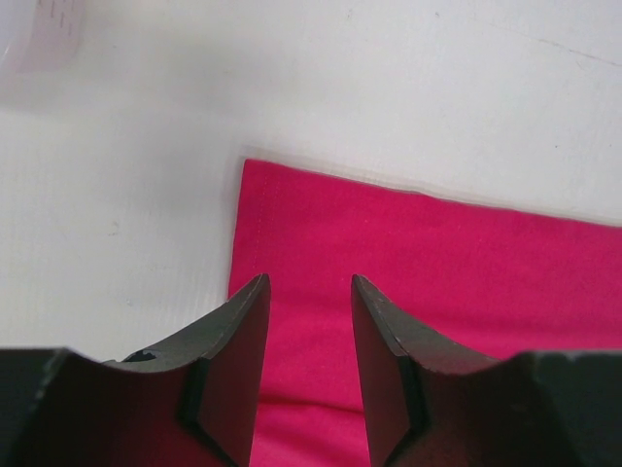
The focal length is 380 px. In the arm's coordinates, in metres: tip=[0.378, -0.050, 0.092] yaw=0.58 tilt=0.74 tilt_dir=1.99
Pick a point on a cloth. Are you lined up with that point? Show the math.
Cloth: pixel (506, 281)
Going straight down, the gripper lands at: (292, 247)
Offset right in the image ≈ 0.139 m
Offset up in the image ≈ -0.027 m
Image right, in the arm's axes = (cos(yaw), sin(yaw)) = (cos(0.58), sin(0.58)) = (0.836, 0.548)
Image up, in the arm's axes = (-sin(yaw), cos(yaw)) = (-0.548, 0.836)
Move = offset right * image right + offset up * image up = 0.139 * (0.836, 0.548) + (-0.027) * (-0.548, 0.836) = (0.131, 0.054) m
Goal = tip + move = (0.378, -0.050) + (0.131, 0.054) = (0.509, 0.004) m
Length of the move = sqrt(0.131^2 + 0.054^2) = 0.142 m
Lined up (within 0.02 m)? 0.142 >= 0.02, so no
